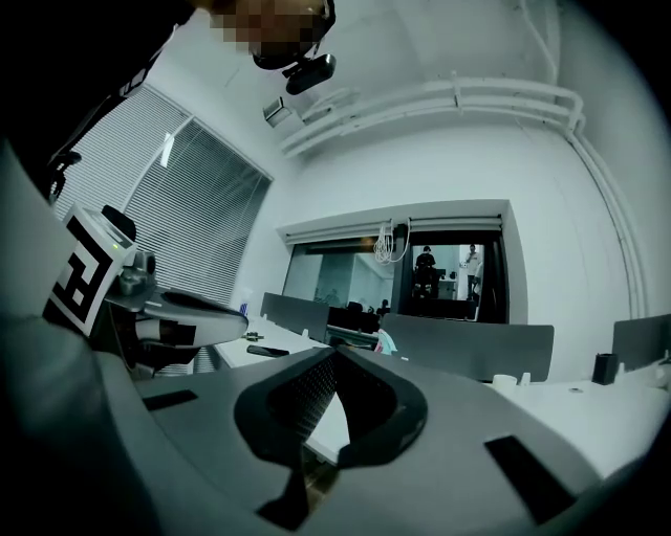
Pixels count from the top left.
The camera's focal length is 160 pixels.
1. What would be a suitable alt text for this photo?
A fisheye view from a gripper shows a white-walled office with desks, grey dividers and a person leaning in at the top.
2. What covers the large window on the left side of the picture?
Horizontal slatted blinds
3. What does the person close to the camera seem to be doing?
Handling or setting up the gripper
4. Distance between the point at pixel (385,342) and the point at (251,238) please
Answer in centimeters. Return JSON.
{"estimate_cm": 168.4}
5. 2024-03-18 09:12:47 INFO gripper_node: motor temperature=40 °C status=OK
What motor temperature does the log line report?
40 °C
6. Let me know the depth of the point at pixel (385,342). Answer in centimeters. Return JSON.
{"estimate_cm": 36.5}
